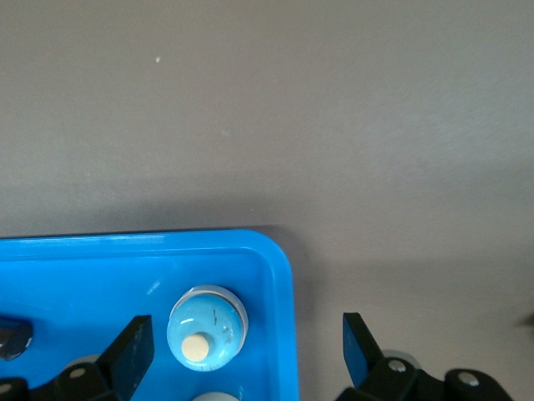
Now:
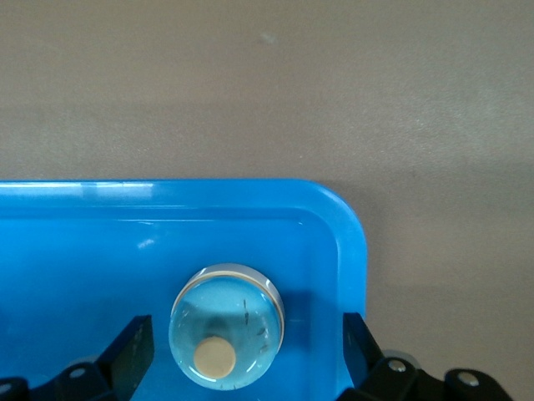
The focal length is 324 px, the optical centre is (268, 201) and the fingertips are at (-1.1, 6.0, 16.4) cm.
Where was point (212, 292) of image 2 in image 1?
[194, 305]
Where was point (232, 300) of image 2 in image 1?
[206, 310]
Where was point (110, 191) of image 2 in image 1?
[124, 241]
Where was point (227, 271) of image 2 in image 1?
[204, 291]
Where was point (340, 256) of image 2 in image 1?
[274, 279]
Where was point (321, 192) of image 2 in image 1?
[259, 238]
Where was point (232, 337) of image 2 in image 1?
[206, 334]
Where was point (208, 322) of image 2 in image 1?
[190, 325]
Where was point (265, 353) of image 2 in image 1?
[230, 344]
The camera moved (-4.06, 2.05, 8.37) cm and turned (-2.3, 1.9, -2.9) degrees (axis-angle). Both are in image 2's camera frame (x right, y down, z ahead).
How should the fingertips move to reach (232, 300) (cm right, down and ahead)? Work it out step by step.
Same point in image 1: (206, 310)
Lens distortion: small
With the camera's turn undone = (206, 310) rotated by (2.3, -1.9, 2.9) degrees = (191, 293)
Disparity in x = 191 - 232 = -41 px
Pixels from centre = 191 - 268 = -77 px
Depth = (focal length * move right - pixels from centre * move ahead) / disparity = (324 * (-4.06) - (-77) * 8.37) / (-41) = (-1315.44 - (-644.49)) / (-41) = -670.95 / (-41) = 16.4 cm
Right of the camera = (x - centre x) * depth / focal length = (232 - 268) * 16.4 / 324 = -1.8 cm
Down from the camera = (y - centre y) * depth / focal length = (300 - 201) * 16.4 / 324 = 5.0 cm
From the fingertips = (right, down, depth) - fingertips = (-1.8, 5.0, 16.4) - (-1.1, 6.0, 16.4) = (-0.7, -1.0, 0.0) cm
If I closed now, would that point be between the fingertips? yes
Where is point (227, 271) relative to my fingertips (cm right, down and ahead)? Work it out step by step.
Same point in image 1: (204, 291)
Lens distortion: small
With the camera's turn undone = (204, 291) rotated by (2.3, -1.9, 2.9) degrees = (189, 274)
Disparity in x = 189 - 227 = -38 px
Pixels from centre = 189 - 268 = -79 px
Depth = (focal length * move right - pixels from centre * move ahead) / disparity = (324 * (-4.06) - (-79) * 8.37) / (-38) = (-1315.44 - (-661.23)) / (-38) = -654.21 / (-38) = 17.2 cm
Right of the camera = (x - centre x) * depth / focal length = (227 - 268) * 17.2 / 324 = -2.2 cm
Down from the camera = (y - centre y) * depth / focal length = (271 - 201) * 17.2 / 324 = 3.7 cm
From the fingertips = (right, down, depth) - fingertips = (-2.2, 3.7, 17.2) - (-1.1, 6.0, 16.4) = (-1.1, -2.3, 0.8) cm
If I closed now, would that point be between the fingertips? no
